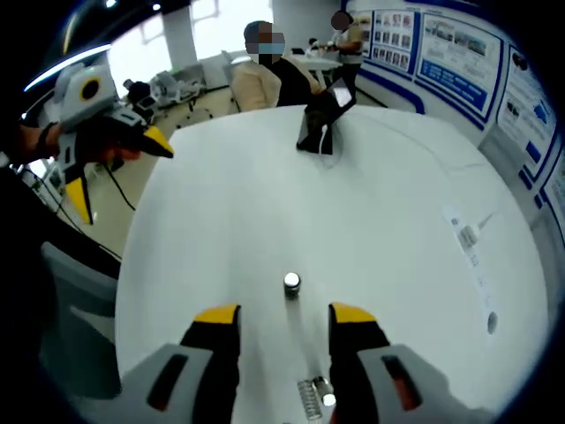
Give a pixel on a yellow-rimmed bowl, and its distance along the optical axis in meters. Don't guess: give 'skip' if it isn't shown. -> skip
Of the two, the point at x=181, y=90 and the point at x=212, y=135, which is closest to the camera? -> the point at x=212, y=135
Give a pixel on a pin, and its distance along the optical axis in meters. Don't guess: give 'skip' if it isn't shown. -> x=291, y=283, 0.146 m
